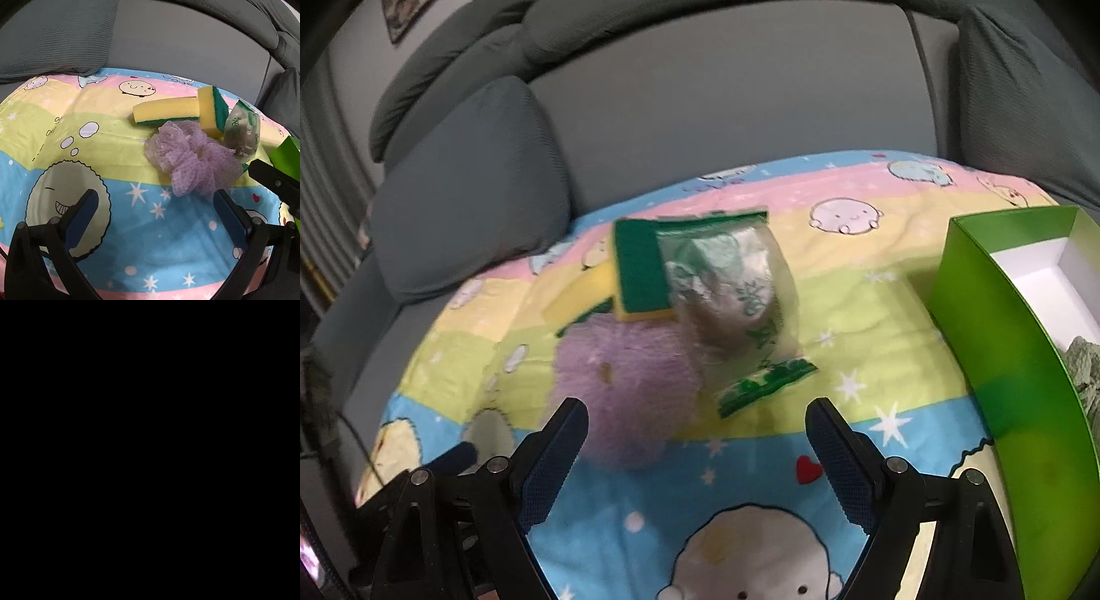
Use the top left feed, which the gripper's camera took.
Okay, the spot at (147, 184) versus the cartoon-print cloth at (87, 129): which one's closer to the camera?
spot at (147, 184)
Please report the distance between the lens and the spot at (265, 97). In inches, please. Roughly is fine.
20
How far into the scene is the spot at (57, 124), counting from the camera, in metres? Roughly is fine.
0.21
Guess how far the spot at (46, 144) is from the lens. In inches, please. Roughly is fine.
7
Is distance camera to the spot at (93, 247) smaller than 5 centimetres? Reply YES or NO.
NO.
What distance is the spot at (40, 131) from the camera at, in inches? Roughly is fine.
7
